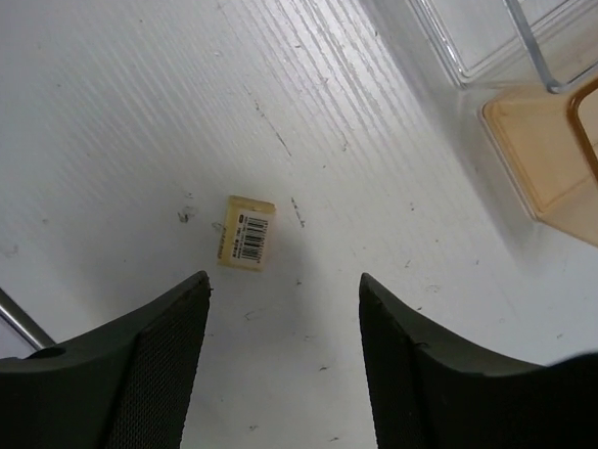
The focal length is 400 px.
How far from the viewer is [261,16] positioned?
175 millimetres

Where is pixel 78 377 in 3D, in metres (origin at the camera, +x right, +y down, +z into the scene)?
(-0.035, 0.024, 0.061)

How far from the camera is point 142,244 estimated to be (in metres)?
0.20

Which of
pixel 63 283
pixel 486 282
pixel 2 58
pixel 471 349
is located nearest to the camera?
pixel 471 349

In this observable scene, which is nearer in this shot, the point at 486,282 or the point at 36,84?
the point at 36,84

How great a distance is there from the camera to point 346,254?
20.8 centimetres

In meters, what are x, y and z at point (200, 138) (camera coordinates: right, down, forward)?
(-0.045, -0.040, 0.186)

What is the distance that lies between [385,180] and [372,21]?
0.07 metres

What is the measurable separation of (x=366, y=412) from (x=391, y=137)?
0.16m

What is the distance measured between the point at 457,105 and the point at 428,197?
0.05m

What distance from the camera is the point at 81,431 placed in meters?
0.06

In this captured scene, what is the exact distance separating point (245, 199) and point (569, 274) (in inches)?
7.29

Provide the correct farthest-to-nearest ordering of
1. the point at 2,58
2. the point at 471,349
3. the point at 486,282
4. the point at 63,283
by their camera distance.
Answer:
the point at 486,282 → the point at 63,283 → the point at 2,58 → the point at 471,349

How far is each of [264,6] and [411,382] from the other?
162mm

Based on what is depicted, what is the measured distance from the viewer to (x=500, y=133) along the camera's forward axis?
0.20 meters

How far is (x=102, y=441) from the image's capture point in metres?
0.07

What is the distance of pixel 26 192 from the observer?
18.6cm

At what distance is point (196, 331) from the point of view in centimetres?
12.9

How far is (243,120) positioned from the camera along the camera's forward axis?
186mm

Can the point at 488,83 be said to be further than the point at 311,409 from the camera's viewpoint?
No

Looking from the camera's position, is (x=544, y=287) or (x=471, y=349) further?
(x=544, y=287)

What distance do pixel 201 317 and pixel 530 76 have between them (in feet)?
0.61

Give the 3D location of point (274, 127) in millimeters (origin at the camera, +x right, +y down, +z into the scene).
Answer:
(-11, -45, 188)
